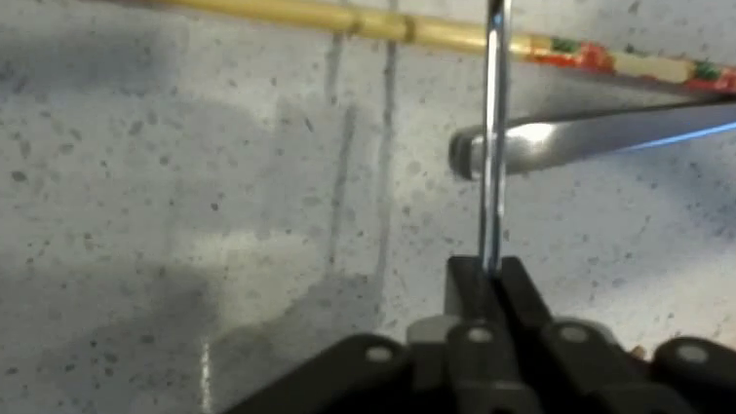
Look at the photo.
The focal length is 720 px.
**What's the distance from my viewpoint to the chopstick at pixel x=229, y=3?
a. 0.060 meters
b. 0.104 meters
c. 0.312 meters
d. 0.180 meters**
d. 0.180 meters

**What's the distance from my viewpoint to the knife at pixel x=600, y=137?
a. 0.215 meters
b. 0.106 meters**
a. 0.215 meters

**What's the distance from my viewpoint to the point at x=555, y=69?
a. 0.208 meters
b. 0.142 meters
c. 0.096 meters**
a. 0.208 meters

**What's the distance from my viewpoint to the point at x=291, y=39?
a. 0.113 meters
b. 0.322 meters
c. 0.190 meters
d. 0.067 meters**
c. 0.190 meters

**What's the distance from my viewpoint to the point at x=679, y=35?
a. 0.121 meters
b. 0.212 meters**
b. 0.212 meters

**What's the distance from my viewpoint to the point at x=696, y=219?
a. 0.122 meters
b. 0.171 meters
c. 0.241 meters
d. 0.086 meters**
c. 0.241 meters

